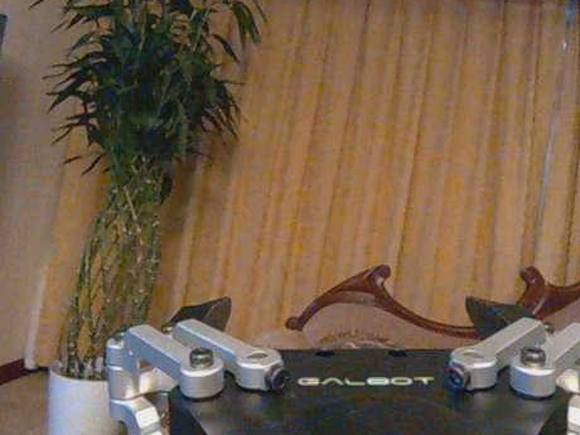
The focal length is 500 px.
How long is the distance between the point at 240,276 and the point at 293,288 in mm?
281

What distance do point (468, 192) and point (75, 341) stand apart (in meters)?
1.841

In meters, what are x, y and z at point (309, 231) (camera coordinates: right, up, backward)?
(0.103, -0.068, -2.524)

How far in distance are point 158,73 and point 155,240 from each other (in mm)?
663

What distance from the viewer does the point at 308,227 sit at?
8.288 ft

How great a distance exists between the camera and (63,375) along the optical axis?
6.410ft

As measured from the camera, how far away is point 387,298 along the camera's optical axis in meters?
1.924

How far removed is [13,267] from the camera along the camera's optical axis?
101.10 inches

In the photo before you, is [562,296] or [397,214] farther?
[397,214]

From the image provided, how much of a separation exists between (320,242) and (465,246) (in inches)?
28.05

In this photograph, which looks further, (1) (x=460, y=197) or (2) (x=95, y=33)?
(1) (x=460, y=197)

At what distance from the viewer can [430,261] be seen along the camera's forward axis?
2399mm

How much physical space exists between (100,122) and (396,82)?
4.613 ft

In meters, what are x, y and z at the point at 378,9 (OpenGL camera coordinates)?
(0.461, 1.079, -2.486)

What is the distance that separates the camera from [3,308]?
2.554 meters

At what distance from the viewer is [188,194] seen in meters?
2.640

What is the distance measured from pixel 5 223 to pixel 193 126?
3.533ft

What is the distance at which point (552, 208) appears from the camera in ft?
7.446

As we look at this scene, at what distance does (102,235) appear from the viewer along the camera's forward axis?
1.961m

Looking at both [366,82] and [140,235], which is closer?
[140,235]

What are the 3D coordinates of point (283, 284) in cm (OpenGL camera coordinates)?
(-3.1, -33.6, -254.8)
